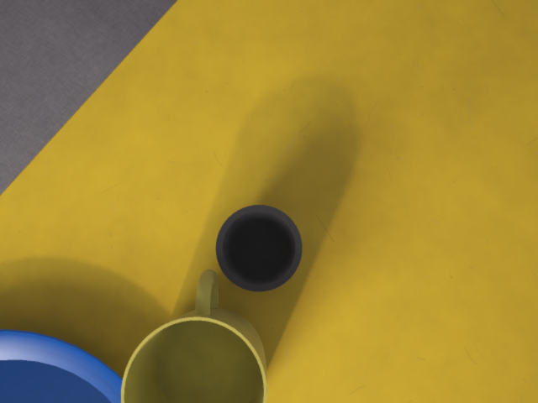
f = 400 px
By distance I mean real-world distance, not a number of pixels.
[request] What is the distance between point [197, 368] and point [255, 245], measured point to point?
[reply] 4 inches
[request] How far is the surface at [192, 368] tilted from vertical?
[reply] 90°
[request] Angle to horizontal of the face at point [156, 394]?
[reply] 88°
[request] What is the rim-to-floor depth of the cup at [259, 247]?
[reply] 2 inches
